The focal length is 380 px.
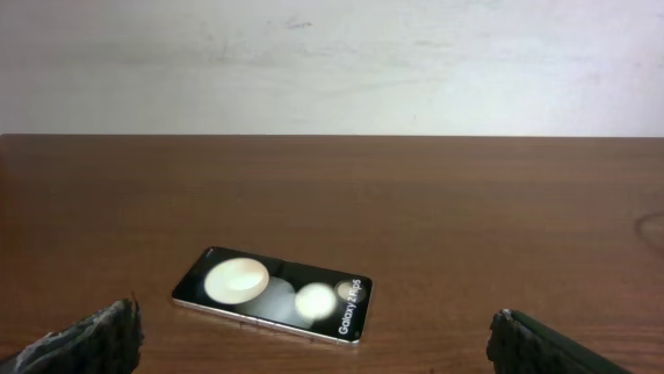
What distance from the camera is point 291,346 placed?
0.925 feet

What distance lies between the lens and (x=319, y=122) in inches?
24.12

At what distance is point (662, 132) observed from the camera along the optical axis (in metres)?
0.628

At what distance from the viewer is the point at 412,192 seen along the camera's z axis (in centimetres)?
47.8

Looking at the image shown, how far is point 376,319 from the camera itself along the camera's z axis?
1.002 ft

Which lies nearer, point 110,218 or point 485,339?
point 485,339

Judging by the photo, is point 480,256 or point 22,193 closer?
point 480,256

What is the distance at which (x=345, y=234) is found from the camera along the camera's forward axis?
403 millimetres

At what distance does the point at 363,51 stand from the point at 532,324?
1.723 ft

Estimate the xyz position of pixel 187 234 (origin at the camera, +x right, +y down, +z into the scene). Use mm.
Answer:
(-155, 50, 399)

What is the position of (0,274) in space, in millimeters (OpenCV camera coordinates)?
(-310, 82, 341)

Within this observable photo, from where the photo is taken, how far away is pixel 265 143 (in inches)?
23.54

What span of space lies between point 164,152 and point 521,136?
1.877 ft

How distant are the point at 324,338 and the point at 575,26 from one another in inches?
21.86

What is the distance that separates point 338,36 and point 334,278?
0.363 metres

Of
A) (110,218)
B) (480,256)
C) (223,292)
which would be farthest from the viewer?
(110,218)

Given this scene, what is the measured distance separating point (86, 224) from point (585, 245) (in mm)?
535

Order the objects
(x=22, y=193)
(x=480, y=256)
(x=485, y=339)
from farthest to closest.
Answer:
(x=22, y=193) > (x=480, y=256) > (x=485, y=339)

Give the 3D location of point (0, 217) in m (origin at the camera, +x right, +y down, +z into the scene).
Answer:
(-0.379, 0.035, 0.417)

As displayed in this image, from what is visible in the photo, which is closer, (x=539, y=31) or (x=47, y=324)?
(x=47, y=324)

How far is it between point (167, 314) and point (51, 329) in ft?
0.292

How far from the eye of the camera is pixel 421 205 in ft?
1.483

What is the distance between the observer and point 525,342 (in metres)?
0.085
